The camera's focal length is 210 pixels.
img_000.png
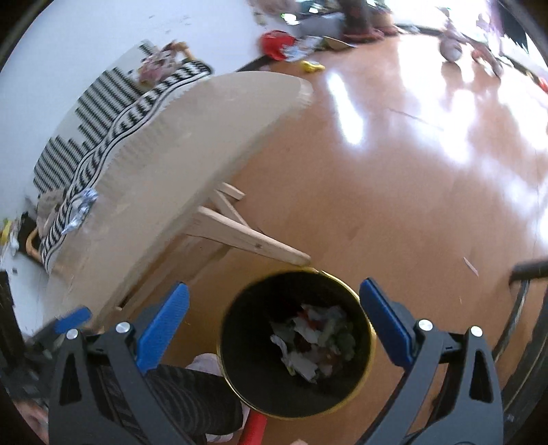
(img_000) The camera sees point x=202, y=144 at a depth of 25.6 cm.
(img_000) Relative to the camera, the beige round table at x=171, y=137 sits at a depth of 33.2 cm.
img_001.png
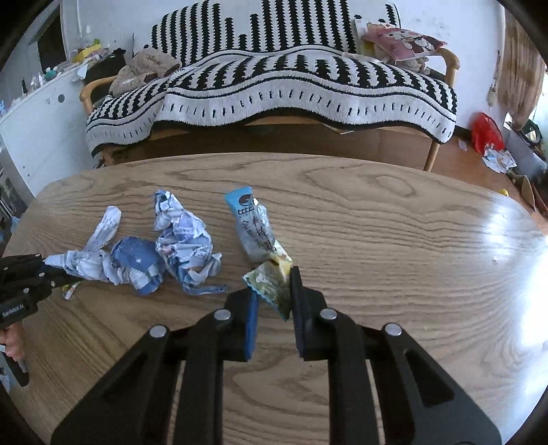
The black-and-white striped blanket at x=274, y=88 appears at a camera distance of 55.0 cm.
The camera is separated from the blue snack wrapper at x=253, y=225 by 13.4 cm.
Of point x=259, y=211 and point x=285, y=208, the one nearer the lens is point x=259, y=211.
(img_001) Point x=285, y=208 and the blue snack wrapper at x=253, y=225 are 4.6 cm apart.
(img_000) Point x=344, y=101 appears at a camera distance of 95.0 cm.
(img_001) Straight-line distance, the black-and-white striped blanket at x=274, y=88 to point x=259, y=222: 58.9 cm.
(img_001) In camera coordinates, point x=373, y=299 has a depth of 11.9 cm.
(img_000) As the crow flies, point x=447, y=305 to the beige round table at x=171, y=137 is 75.8 cm.
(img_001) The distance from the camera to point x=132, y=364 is 4.6 cm.
